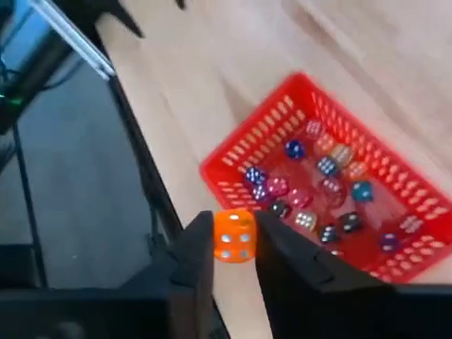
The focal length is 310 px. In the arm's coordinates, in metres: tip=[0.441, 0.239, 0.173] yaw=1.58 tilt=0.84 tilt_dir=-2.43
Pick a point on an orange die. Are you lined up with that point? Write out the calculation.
Orange die: pixel (234, 234)
Spot straight below the gripper: (237, 221)
Offset right in the image ≈ 0.005 m
Offset up in the image ≈ -0.005 m
Image right, in the arm's axes = (cos(yaw), sin(yaw)) = (cos(1.58), sin(1.58)) = (-0.009, 1.000)
Image up, in the arm's axes = (-sin(yaw), cos(yaw)) = (-1.000, -0.009)
Move = offset right × image right + offset up × image up = 0.005 × (-0.009, 1.000) + (-0.005) × (-1.000, -0.009) = (0.005, 0.005) m
New position = tip + move = (0.441, 0.239) + (0.005, 0.005) = (0.446, 0.244) m
Distance to move = √(0.005² + 0.005²) = 0.007 m
Lined up (within 0.02 m)? 0.007 < 0.02, so yes
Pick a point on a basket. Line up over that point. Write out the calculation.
Basket: pixel (342, 188)
Spot straight below the gripper: (237, 221)
Offset right in the image ≈ 0.001 m
Offset up in the image ≈ 0.036 m
Image right, in the arm's axes = (cos(yaw), sin(yaw)) = (cos(1.58), sin(1.58)) = (-0.009, 1.000)
Image up, in the arm's axes = (-sin(yaw), cos(yaw)) = (-1.000, -0.009)
Move = offset right × image right + offset up × image up = 0.001 × (-0.009, 1.000) + 0.036 × (-1.000, -0.009) = (-0.036, 0.001) m
New position = tip + move = (0.441, 0.239) + (-0.036, 0.001) = (0.405, 0.240) m
Distance to move = √((-0.036)² + 0.001²) = 0.036 m
Lined up before the move (within 0.02 m)? 0.036 ≥ 0.02, so no
